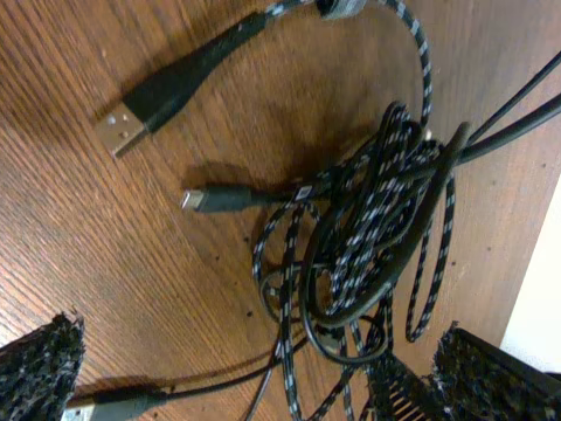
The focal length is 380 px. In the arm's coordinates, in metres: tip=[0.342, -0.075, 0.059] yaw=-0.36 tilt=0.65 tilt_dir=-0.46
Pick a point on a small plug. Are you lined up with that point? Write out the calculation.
Small plug: pixel (202, 201)
Spot straight below the gripper: (142, 216)
Error right in the image: about 0.026 m
Error up in the image: about 0.000 m
Image right, in the arm's axes = (cos(yaw), sin(yaw)) = (cos(-0.36), sin(-0.36)) = (0.936, -0.352)
Image up, in the arm's axes = (-sin(yaw), cos(yaw)) = (0.352, 0.936)
Move = error right * image right + error up * image up = 0.026 * (0.936, -0.352) + 0.000 * (0.352, 0.936) = (0.024, -0.009) m
New position = tip + move = (0.342, -0.075) + (0.024, -0.009) = (0.366, -0.084) m
Length of the move = sqrt(0.024^2 + (-0.009)^2) = 0.026 m
Lined up (within 0.02 m)? 0.026 >= 0.02, so no
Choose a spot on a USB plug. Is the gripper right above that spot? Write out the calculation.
USB plug: pixel (131, 123)
Spot straight below the gripper: (142, 216)
Error right in the image: about 0.001 m
Error up in the image: about 0.038 m
Image right, in the arm's axes = (cos(yaw), sin(yaw)) = (cos(-0.36), sin(-0.36)) = (0.936, -0.352)
Image up, in the arm's axes = (-sin(yaw), cos(yaw)) = (0.352, 0.936)
Move = error right * image right + error up * image up = 0.001 * (0.936, -0.352) + 0.038 * (0.352, 0.936) = (0.014, 0.035) m
New position = tip + move = (0.342, -0.075) + (0.014, 0.035) = (0.356, -0.040) m
Length of the move = sqrt(0.014^2 + 0.035^2) = 0.038 m
Lined up (within 0.02 m)? 0.038 >= 0.02, so no
